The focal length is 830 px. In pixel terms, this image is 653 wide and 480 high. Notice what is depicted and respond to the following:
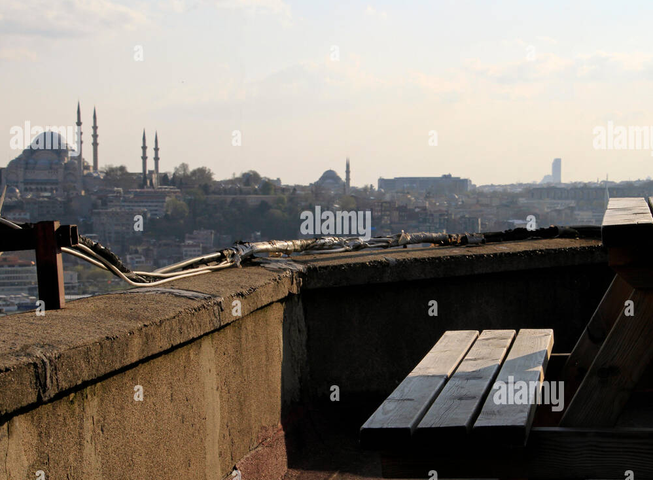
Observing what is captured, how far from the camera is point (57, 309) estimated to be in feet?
7.88

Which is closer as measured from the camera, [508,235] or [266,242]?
[266,242]

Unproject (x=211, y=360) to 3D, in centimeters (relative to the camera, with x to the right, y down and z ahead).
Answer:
(-39, 41, 283)

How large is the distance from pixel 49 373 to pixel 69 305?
2.36 ft

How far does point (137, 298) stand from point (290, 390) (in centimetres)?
112

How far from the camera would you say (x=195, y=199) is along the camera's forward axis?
95.1 ft

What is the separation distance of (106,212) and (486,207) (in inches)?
409

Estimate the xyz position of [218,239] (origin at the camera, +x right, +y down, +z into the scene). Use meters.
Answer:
(-2.66, -0.01, 20.46)

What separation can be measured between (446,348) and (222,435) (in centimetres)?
83

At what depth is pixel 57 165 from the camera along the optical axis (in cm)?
4147

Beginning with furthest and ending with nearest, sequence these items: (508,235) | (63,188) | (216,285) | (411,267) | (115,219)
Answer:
(63,188), (115,219), (508,235), (411,267), (216,285)

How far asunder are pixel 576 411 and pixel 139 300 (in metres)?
1.38

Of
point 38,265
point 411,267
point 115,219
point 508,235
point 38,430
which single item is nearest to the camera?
point 38,430

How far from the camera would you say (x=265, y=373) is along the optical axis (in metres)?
3.31

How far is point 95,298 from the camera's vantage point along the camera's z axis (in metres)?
2.72

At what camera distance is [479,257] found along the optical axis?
13.8ft

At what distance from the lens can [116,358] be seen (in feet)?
7.05

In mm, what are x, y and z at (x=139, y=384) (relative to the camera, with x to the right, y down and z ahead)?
(-527, 406, 2337)

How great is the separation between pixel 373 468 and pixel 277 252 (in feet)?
3.81

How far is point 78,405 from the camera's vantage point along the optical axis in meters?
2.05

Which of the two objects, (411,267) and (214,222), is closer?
(411,267)

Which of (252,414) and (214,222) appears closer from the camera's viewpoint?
(252,414)

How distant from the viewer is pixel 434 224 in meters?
16.9
